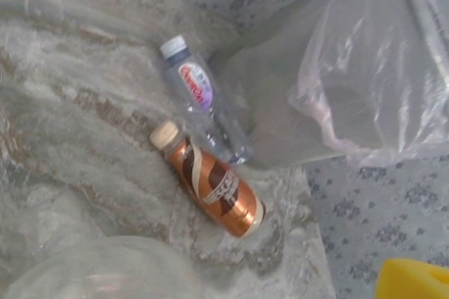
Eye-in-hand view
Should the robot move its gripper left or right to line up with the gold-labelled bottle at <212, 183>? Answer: right
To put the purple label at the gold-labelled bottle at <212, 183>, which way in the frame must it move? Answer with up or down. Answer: down
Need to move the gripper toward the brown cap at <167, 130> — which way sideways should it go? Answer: left
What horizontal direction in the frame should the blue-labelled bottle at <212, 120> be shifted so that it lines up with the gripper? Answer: left
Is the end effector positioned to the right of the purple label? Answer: Nope.
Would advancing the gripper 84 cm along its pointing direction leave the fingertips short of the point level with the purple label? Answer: Nope.
